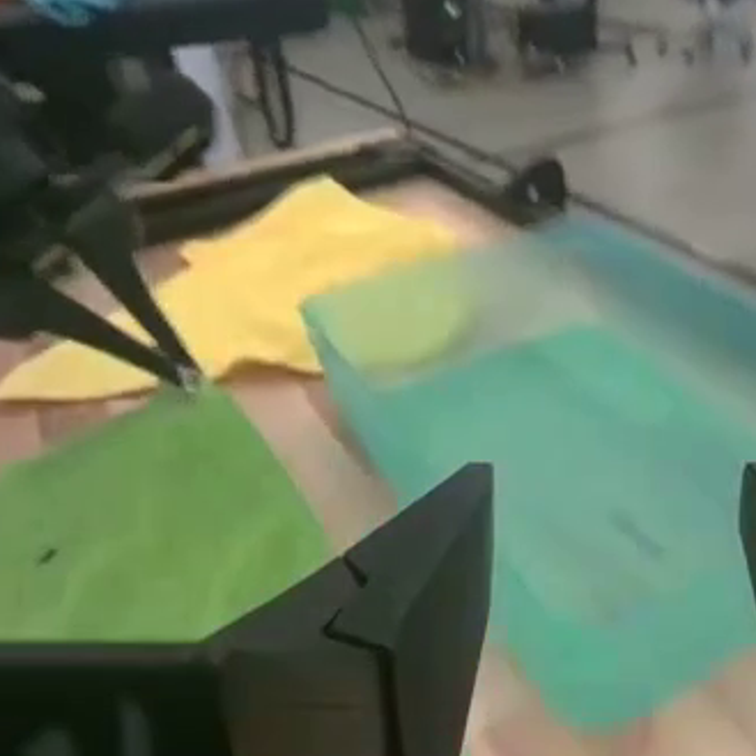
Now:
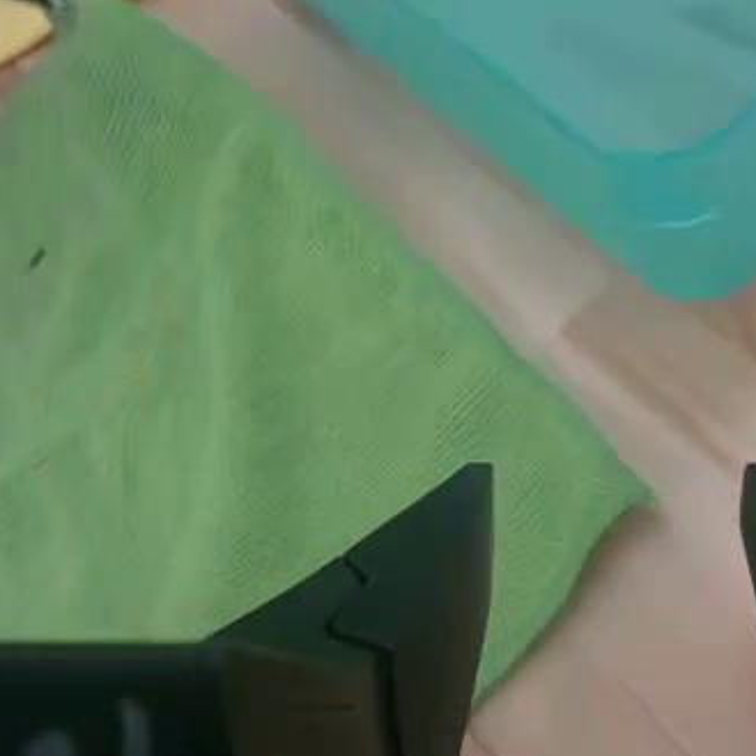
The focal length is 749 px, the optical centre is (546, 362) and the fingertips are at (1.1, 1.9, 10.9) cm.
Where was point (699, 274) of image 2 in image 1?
[592, 705]
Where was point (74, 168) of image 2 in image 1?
[122, 495]
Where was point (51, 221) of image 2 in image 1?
[75, 529]
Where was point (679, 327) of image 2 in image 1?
[569, 748]
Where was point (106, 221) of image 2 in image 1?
[128, 543]
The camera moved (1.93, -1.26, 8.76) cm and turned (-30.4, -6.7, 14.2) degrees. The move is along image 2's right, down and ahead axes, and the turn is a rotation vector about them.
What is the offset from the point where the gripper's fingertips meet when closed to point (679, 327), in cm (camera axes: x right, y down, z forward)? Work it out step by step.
Match in image 1: (569, 748)
Lens distortion: small, but the shift is too small to rely on once the turn is undone
Depth: about 18.5 cm
Right of the camera = (x - centre x) * depth / focal length = (679 - 546) * 18.5 / 749 = 3.3 cm
Down from the camera = (y - centre y) * depth / focal length = (327 - 362) * 18.5 / 749 = -0.9 cm
From the fingertips = (right, down, depth) - fingertips = (3.3, -0.9, 18.5) - (1.1, 1.9, 10.9) = (2.2, -2.8, 7.6) cm
Between the fingers? no
